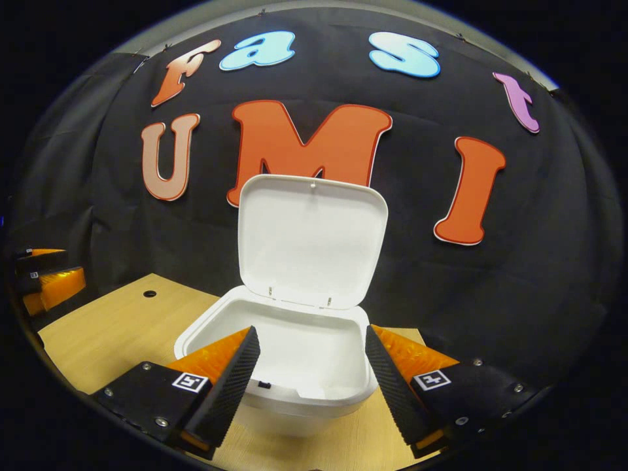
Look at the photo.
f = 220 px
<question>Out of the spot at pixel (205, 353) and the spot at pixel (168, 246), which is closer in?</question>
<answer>spot at pixel (205, 353)</answer>
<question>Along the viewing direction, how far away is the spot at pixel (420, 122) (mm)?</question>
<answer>342</answer>
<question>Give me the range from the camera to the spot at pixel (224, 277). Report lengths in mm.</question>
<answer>608</answer>
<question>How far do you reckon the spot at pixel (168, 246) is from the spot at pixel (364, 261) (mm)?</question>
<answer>679</answer>
